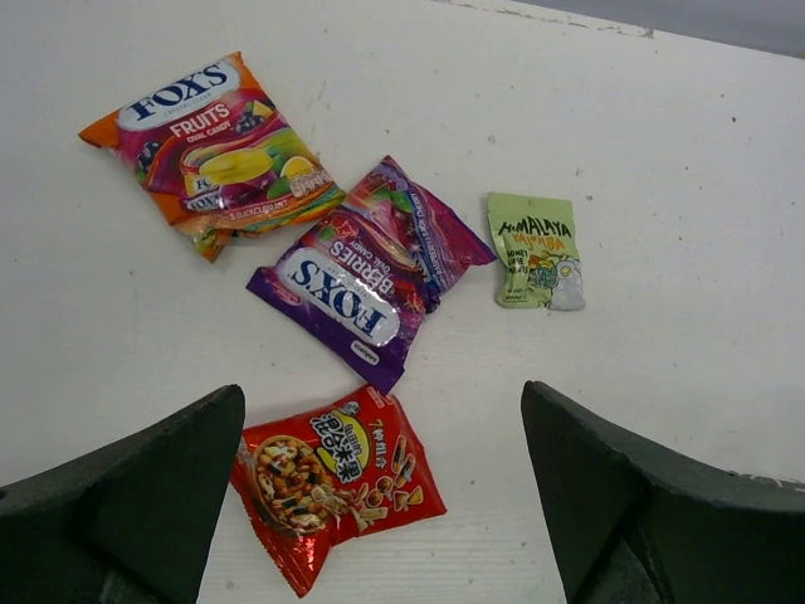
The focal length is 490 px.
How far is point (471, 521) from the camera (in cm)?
38.0
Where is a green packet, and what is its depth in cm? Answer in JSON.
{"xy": [532, 227], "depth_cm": 43.8}
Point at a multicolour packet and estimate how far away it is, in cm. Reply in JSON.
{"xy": [205, 144], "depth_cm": 35.1}
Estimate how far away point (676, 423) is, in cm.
43.8
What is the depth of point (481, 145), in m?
0.448
